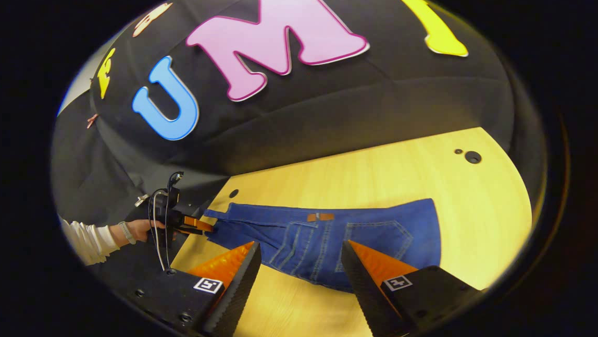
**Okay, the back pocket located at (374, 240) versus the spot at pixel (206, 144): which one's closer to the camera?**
The back pocket located at (374, 240)

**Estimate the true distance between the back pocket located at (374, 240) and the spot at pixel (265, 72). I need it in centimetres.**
Approx. 48.6cm

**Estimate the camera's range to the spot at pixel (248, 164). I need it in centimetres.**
Approx. 62.8cm

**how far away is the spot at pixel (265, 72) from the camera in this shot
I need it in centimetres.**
Approx. 34.1cm

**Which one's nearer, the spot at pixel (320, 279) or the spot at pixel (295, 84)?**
The spot at pixel (320, 279)

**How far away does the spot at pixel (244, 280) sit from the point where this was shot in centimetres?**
Approx. 8.4cm

